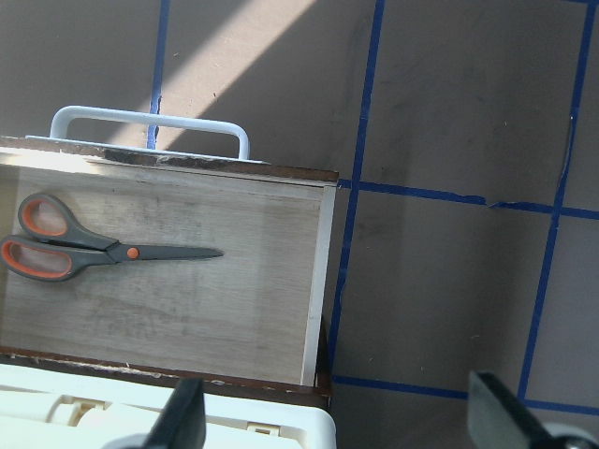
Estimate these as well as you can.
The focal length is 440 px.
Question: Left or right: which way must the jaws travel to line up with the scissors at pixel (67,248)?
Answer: left

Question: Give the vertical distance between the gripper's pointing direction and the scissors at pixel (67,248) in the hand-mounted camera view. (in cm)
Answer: up 1.4 cm

